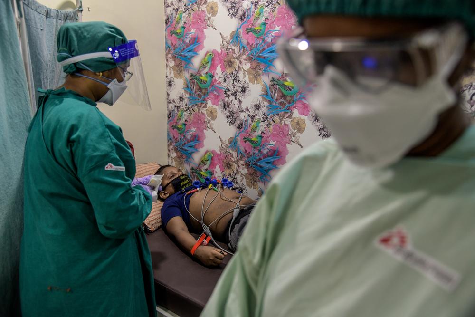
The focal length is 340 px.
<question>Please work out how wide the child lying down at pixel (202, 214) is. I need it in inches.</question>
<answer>about 13.1 in</answer>
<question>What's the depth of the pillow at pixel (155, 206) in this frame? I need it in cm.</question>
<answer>about 162.1 cm</answer>
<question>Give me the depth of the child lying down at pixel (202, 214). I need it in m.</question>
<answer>about 1.530 m</answer>
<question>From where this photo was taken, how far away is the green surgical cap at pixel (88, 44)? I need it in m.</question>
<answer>about 0.966 m</answer>
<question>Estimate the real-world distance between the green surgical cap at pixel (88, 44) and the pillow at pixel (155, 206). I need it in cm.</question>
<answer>about 85.7 cm</answer>
